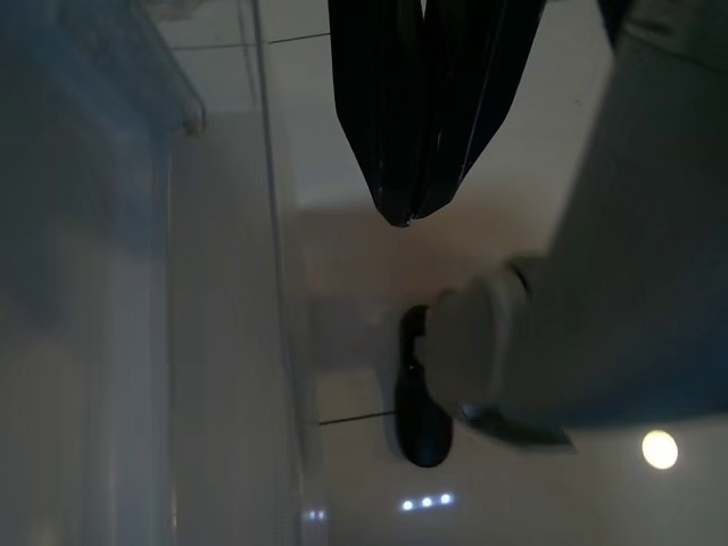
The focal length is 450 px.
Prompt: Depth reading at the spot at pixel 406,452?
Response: About 560 millimetres

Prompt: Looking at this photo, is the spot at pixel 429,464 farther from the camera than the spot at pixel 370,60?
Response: Yes

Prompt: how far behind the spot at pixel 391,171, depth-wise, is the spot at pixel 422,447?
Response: About 465 millimetres

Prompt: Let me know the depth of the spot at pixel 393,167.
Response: About 82 millimetres

